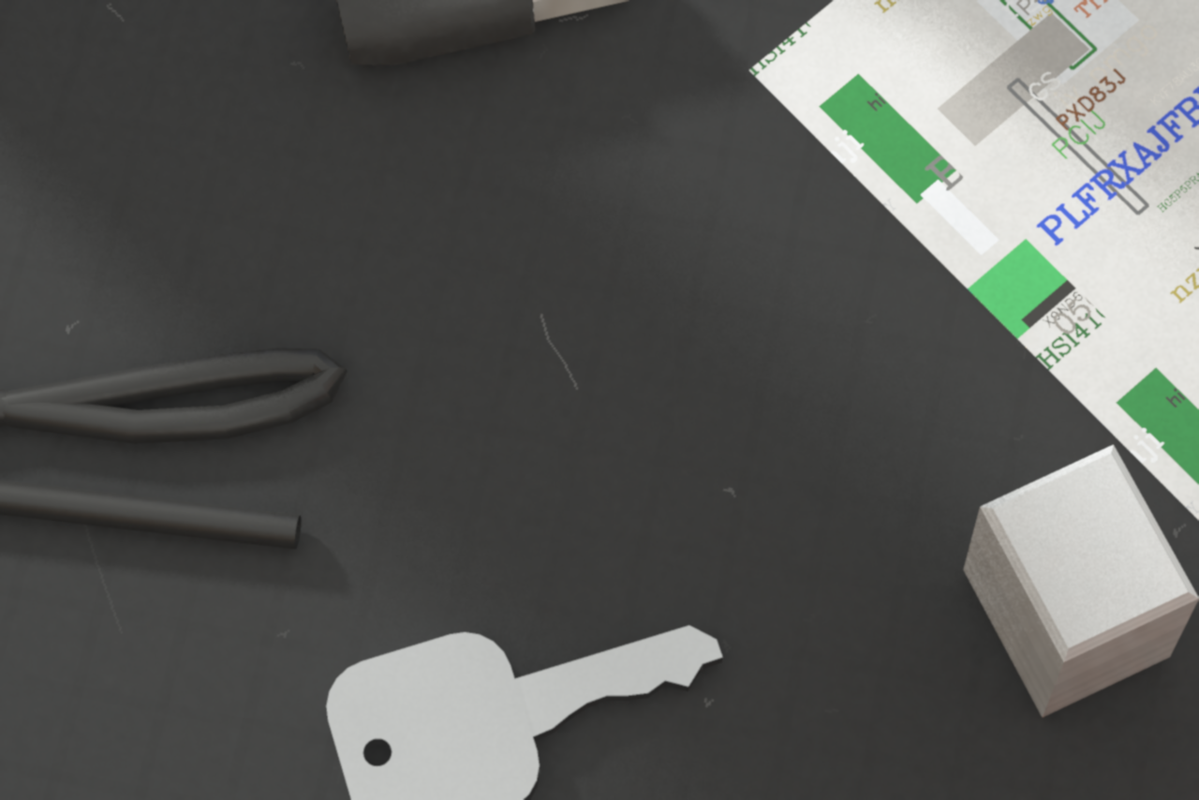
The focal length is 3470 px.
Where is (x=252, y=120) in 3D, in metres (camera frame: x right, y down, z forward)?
(-0.052, -0.042, 0.518)

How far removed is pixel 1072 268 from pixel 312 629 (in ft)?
0.40

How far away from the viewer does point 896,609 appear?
490 mm

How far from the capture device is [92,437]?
499mm

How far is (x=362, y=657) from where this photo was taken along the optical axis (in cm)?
48.9

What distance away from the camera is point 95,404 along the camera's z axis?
499 millimetres

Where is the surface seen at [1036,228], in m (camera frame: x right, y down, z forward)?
(0.064, -0.025, 0.509)

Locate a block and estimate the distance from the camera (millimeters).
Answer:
(1078,580), 458 millimeters

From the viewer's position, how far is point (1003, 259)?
50.7 cm

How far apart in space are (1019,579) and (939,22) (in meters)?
0.10

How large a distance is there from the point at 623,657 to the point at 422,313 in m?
0.06

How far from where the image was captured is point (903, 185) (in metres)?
0.51

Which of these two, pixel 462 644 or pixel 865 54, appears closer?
pixel 462 644

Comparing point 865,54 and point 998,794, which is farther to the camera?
point 865,54

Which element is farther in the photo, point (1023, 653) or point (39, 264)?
point (39, 264)

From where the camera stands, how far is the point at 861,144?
514 mm

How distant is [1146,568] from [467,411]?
0.10 m

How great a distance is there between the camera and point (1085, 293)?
19.89 inches
